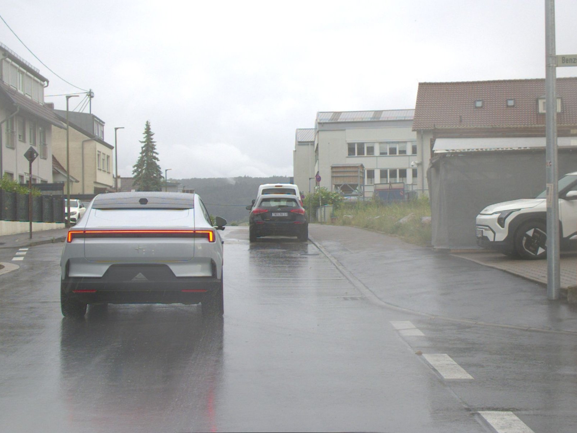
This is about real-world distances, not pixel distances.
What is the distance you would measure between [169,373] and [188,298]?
88 centimetres

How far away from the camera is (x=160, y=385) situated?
14.0m

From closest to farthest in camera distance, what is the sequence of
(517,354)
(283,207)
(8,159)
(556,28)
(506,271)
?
(556,28) < (506,271) < (517,354) < (283,207) < (8,159)

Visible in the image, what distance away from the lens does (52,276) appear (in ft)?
46.1

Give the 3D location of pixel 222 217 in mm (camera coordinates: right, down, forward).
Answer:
(-761, 8, 14305)

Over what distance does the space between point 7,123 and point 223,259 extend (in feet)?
156

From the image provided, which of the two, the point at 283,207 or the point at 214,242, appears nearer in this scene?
the point at 214,242

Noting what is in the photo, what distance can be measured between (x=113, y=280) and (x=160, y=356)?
1021 millimetres

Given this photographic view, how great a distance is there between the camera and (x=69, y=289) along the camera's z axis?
14.1m

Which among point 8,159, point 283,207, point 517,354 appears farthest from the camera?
point 8,159

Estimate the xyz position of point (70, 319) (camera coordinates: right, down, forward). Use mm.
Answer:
(-2521, 1187, 14298)

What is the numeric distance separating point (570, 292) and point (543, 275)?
2161 mm

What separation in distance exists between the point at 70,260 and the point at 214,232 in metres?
1.70

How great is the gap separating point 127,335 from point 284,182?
29607 mm

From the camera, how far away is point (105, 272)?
46.2 ft

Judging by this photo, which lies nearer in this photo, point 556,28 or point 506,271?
point 556,28

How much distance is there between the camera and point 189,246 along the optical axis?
14098 mm

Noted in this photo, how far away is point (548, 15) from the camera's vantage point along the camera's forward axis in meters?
15.6

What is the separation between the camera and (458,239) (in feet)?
84.0

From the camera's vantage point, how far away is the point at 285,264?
37.0 meters

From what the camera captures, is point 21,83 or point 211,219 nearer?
point 211,219

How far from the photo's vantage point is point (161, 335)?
14.1m

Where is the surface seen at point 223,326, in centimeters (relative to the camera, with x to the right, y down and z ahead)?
(-75, 126, 1427)
